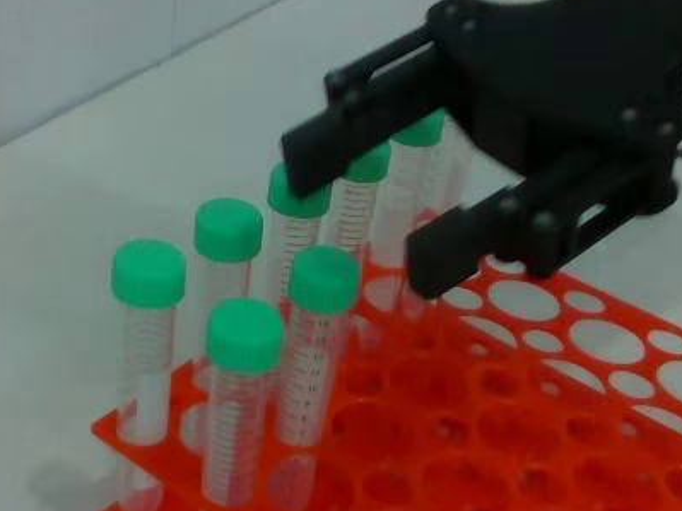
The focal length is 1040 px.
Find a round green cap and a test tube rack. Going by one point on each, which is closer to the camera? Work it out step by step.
Round green cap: pixel (149, 267), depth ≈ 27.5 cm
Test tube rack: pixel (537, 452), depth ≈ 36.3 cm
Compare the depths: 27.5 < 36.3
Answer: round green cap
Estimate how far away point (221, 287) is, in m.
0.311
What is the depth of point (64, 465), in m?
0.382
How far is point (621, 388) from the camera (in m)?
0.405
